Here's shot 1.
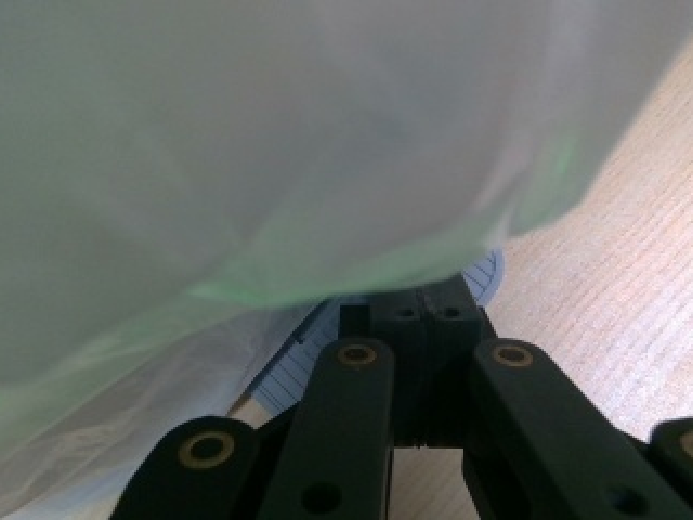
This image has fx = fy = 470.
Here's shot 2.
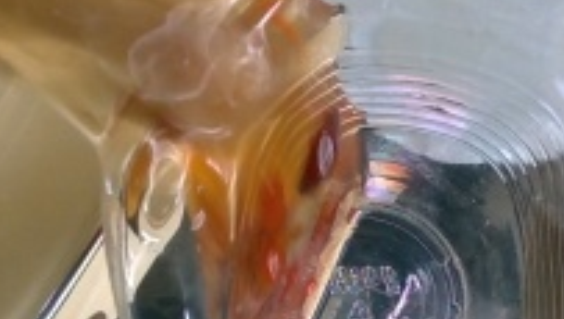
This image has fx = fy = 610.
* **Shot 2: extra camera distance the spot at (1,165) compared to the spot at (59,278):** 2.1 cm
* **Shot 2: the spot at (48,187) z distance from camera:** 9.5 cm
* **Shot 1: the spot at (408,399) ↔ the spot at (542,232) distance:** 6.8 cm
